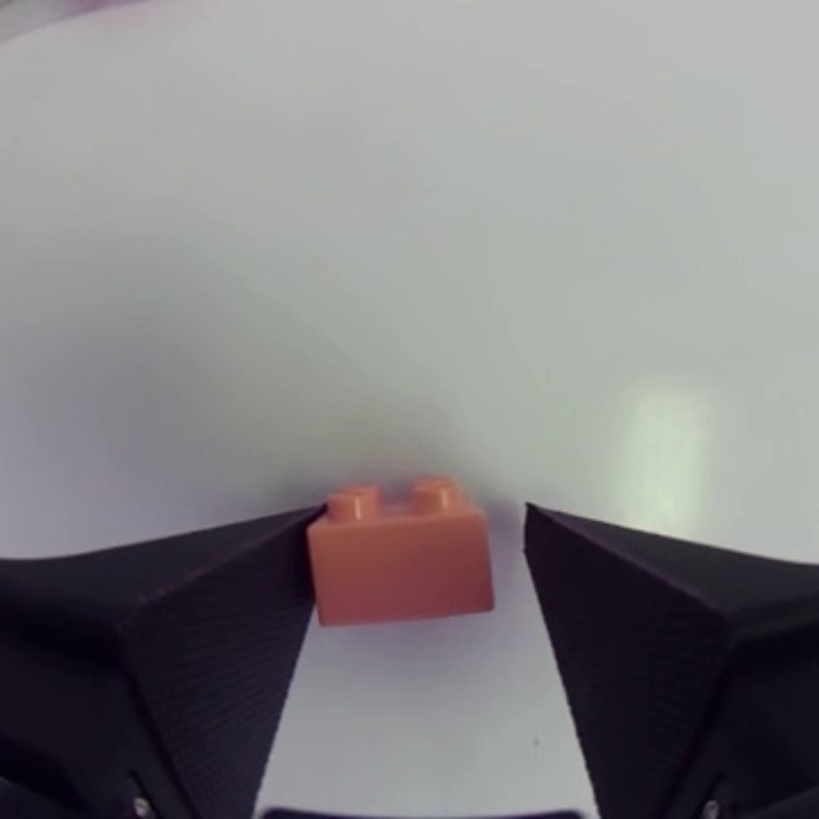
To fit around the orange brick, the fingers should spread 4 centimetres.
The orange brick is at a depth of 10 centimetres.
